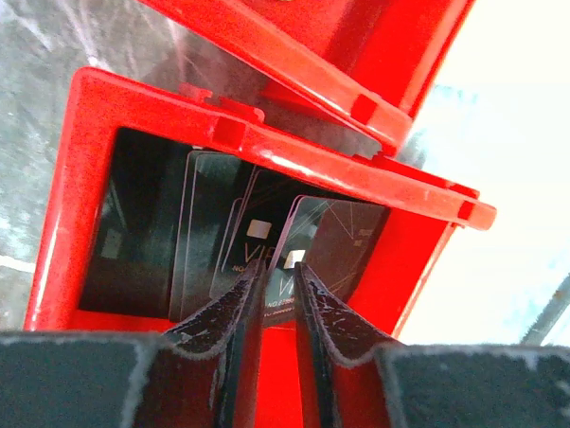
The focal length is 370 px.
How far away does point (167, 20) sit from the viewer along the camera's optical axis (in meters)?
0.145

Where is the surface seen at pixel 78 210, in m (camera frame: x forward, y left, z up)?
(0.084, 0.048, 0.001)

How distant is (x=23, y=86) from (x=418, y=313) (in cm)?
25.7

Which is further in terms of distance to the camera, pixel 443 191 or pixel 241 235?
pixel 241 235

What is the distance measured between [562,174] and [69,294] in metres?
0.307

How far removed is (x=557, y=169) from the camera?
25.8 centimetres

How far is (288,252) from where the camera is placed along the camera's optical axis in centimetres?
15.0

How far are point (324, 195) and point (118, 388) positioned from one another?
0.127m

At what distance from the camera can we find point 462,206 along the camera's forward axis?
0.432ft

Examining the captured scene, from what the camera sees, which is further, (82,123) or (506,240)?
(506,240)

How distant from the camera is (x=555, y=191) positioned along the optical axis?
26.6 cm

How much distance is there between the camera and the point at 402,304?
0.179 metres

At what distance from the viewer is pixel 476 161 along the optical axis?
22.9 cm

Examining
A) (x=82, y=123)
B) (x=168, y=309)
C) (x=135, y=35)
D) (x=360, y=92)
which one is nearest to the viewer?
(x=82, y=123)

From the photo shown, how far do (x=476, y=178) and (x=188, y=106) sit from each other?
0.680ft

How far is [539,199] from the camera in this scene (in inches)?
10.33

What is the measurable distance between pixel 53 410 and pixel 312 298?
8.2 centimetres

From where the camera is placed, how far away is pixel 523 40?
0.193 meters

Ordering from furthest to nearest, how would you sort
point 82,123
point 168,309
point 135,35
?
1. point 168,309
2. point 135,35
3. point 82,123

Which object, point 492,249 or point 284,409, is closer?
point 284,409

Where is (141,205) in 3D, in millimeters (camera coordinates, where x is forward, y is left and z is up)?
(146, 57, 4)

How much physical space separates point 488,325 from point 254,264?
0.250m

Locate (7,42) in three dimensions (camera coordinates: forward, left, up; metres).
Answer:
(0.130, 0.098, 0.061)
